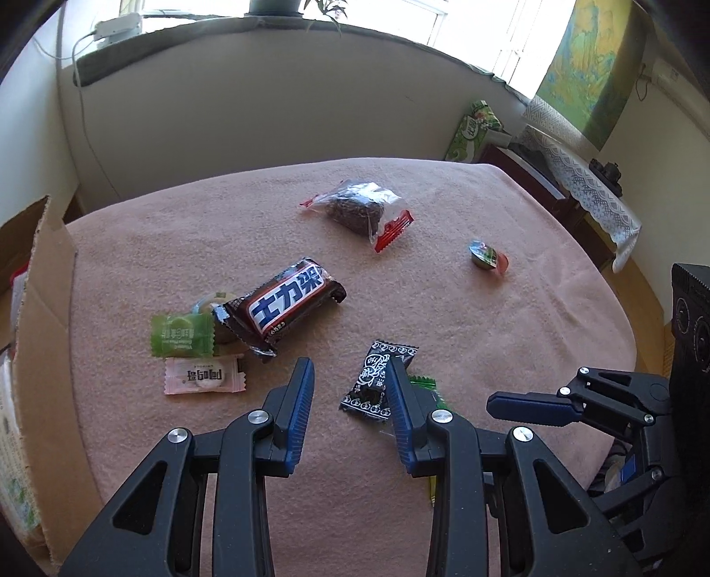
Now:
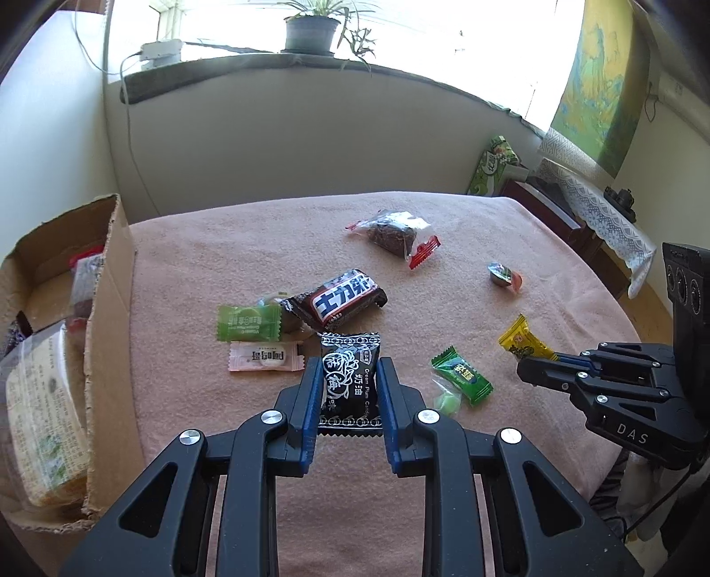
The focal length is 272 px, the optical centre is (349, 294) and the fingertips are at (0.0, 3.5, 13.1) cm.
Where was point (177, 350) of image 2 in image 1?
[114, 370]
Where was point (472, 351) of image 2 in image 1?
[450, 353]
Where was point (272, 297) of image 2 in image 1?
[209, 300]
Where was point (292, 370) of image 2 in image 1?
[232, 391]
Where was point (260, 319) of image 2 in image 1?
[192, 331]
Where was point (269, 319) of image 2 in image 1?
[202, 332]
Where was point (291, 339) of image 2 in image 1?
[230, 352]
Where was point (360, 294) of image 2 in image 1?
[309, 292]
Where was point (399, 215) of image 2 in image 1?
[363, 187]
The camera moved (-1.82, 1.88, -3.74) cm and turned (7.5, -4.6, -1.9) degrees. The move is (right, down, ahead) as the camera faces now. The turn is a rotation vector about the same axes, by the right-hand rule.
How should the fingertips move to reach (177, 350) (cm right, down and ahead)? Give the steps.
In image 1: (114, 370)
Lens distortion: too large to triangulate
Estimated depth: about 15.6 cm
Right of the camera: about -11.7 cm
Down from the camera: about 3.8 cm
Offset = (right, down, depth) - fingertips = (-11.7, 3.8, 15.6) - (0.0, 3.5, 13.1) = (-11.7, 0.3, 2.5) cm
Between the fingers? no
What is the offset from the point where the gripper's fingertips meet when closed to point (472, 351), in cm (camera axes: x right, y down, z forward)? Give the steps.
In image 1: (450, 353)
Lens distortion: small
Corrected for the turn = (450, 353) rotated by (-7.5, 4.6, 1.9) degrees = (478, 398)
Parallax in y = 398 - 351 = 47 px
Pixels from centre = 398 - 294 = 104 px
Depth = (focal length * move down - pixels from centre * move ahead) / parallax = (272 * 1.88 - 104 * (-3.74)) / 47 = (511.36 - (-388.96)) / 47 = 900.32 / 47 = 19.2 cm
Right of the camera: about 9.5 cm
Down from the camera: about 4.4 cm
Offset = (right, down, depth) - fingertips = (9.5, 4.4, 19.2) - (0.0, 3.5, 13.1) = (9.5, 0.9, 6.1) cm
Between the fingers? no
